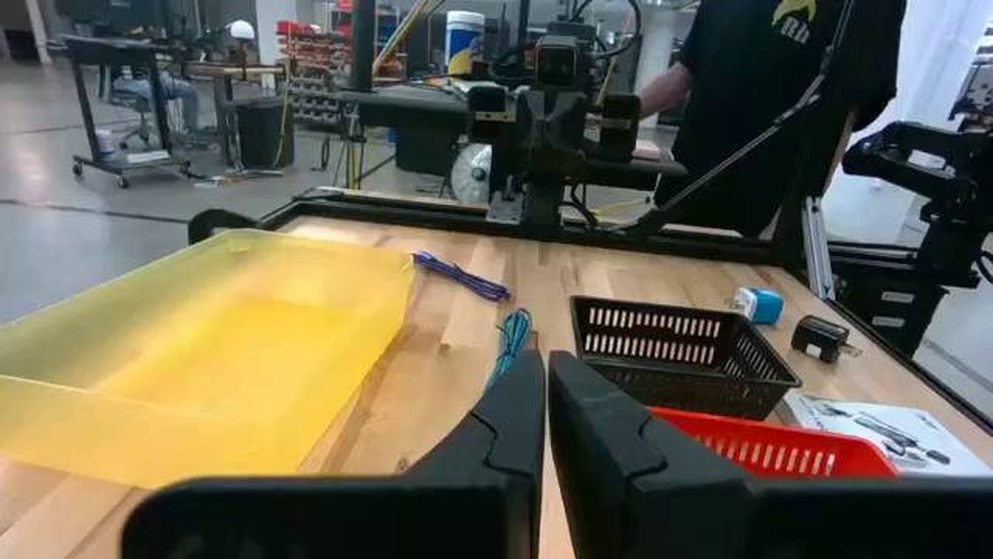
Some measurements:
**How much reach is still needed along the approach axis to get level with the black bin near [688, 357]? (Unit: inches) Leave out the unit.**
12.7

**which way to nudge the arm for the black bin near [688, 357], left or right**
right

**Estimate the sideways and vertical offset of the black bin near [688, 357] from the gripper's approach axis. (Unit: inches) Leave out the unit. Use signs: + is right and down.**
[6.4, 6.7]

